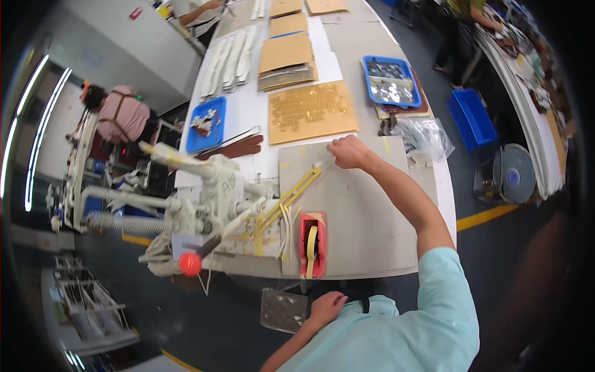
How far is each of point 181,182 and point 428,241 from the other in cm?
97.5

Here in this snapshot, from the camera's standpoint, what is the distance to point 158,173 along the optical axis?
5.282 ft

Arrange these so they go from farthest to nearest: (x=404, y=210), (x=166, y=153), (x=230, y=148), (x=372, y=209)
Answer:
(x=230, y=148) → (x=372, y=209) → (x=404, y=210) → (x=166, y=153)

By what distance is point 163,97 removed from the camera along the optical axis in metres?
1.394

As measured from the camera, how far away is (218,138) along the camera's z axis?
79.3cm

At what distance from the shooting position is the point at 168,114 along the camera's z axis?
1.644m

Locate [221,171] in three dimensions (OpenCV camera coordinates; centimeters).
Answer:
(-16.3, -2.2, 43.0)

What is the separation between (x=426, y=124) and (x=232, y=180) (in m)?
0.696

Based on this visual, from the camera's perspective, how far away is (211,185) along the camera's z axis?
42.1 centimetres

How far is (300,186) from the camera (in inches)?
24.68

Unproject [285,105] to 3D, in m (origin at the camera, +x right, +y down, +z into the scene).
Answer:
(-0.023, -0.319, 0.766)

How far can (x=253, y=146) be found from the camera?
764 mm

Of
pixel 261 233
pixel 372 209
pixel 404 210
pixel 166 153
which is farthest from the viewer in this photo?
pixel 261 233

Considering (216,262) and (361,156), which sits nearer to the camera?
(361,156)

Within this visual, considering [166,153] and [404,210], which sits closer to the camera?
[166,153]

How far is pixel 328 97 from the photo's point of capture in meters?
0.734

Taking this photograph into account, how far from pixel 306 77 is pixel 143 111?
1202 mm

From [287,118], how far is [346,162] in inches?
14.14

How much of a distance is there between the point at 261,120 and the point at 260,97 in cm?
12.6

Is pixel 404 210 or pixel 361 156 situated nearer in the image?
pixel 404 210

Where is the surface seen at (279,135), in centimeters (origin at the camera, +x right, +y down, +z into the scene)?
(-4.4, -18.0, 74.3)

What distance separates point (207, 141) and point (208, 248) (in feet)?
2.210

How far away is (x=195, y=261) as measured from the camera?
0.226 m
